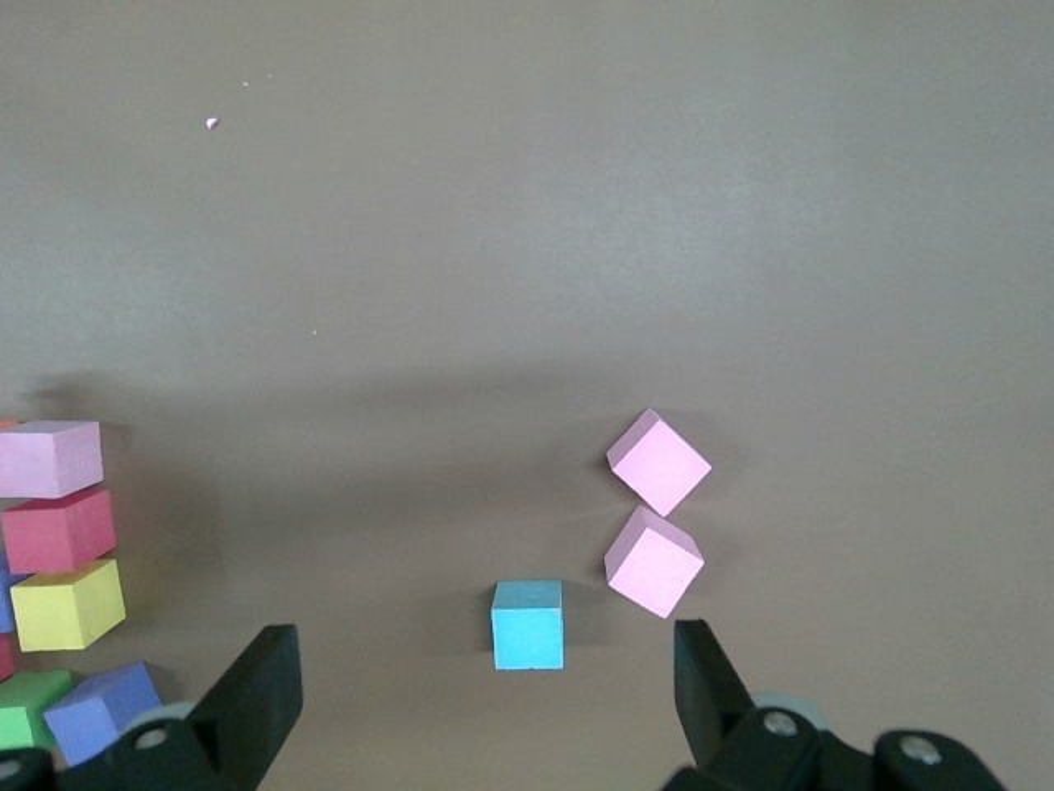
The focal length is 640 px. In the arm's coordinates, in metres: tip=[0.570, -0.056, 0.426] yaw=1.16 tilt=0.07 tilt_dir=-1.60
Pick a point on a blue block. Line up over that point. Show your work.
Blue block: at (529, 605)
Where the gripper would land: (546, 396)
Offset right in the picture ≈ -0.015 m
Offset up in the picture ≈ -0.182 m
Picture right, in the arm's axes = (cos(yaw), sin(yaw)) = (cos(1.16), sin(1.16)) = (0.399, 0.917)
Picture up, in the arm's axes = (-sin(yaw), cos(yaw)) = (-0.917, 0.399)
Move = offset right · picture right + offset up · picture up = -0.015 · (0.399, 0.917) + (-0.182) · (-0.917, 0.399) = (0.161, -0.086) m
Goal = tip + move = (0.570, -0.056) + (0.161, -0.086) = (0.731, -0.142) m
Length of the move = √(0.161² + (-0.086)²) = 0.183 m
Lined up already (within 0.02 m)? 0.183 ≥ 0.02, so no
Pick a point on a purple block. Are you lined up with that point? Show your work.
Purple block: at (652, 460)
Where the gripper would land: (546, 396)
Offset right in the picture ≈ 0.090 m
Offset up in the picture ≈ -0.047 m
Picture right, in the arm's axes = (cos(yaw), sin(yaw)) = (cos(1.16), sin(1.16)) = (0.399, 0.917)
Picture up, in the arm's axes = (-sin(yaw), cos(yaw)) = (-0.917, 0.399)
Move = offset right · picture right + offset up · picture up = 0.090 · (0.399, 0.917) + (-0.047) · (-0.917, 0.399) = (0.079, 0.064) m
Goal = tip + move = (0.570, -0.056) + (0.079, 0.064) = (0.649, 0.008) m
Length of the move = √(0.079² + 0.064²) = 0.102 m
Lined up (within 0.02 m)? 0.102 ≥ 0.02, so no
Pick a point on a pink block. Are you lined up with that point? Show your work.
Pink block: at (652, 561)
Where the gripper would land: (546, 396)
Offset right in the picture ≈ 0.091 m
Offset up in the picture ≈ -0.135 m
Picture right, in the arm's axes = (cos(yaw), sin(yaw)) = (cos(1.16), sin(1.16)) = (0.399, 0.917)
Picture up, in the arm's axes = (-sin(yaw), cos(yaw)) = (-0.917, 0.399)
Move = offset right · picture right + offset up · picture up = 0.091 · (0.399, 0.917) + (-0.135) · (-0.917, 0.399) = (0.160, 0.030) m
Goal = tip + move = (0.570, -0.056) + (0.160, 0.030) = (0.730, -0.026) m
Length of the move = √(0.160² + 0.030²) = 0.163 m
Lined up (within 0.02 m)? 0.163 ≥ 0.02, so no
